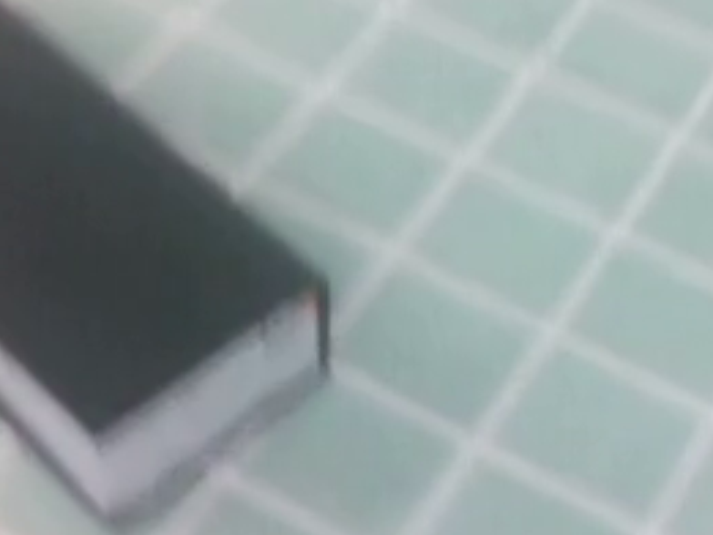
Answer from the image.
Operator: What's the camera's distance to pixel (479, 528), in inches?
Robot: approx. 15.6 in
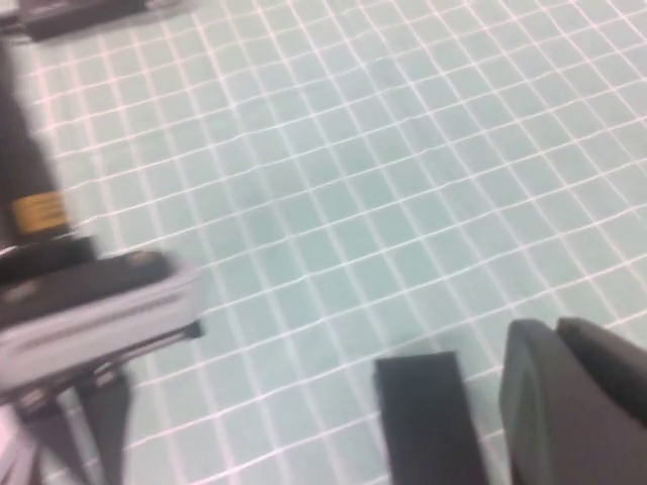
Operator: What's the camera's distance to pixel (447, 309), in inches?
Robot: approx. 21.9 in
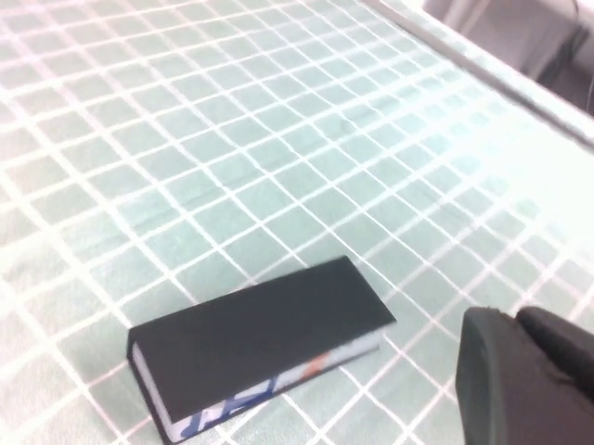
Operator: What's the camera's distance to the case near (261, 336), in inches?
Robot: approx. 14.0 in
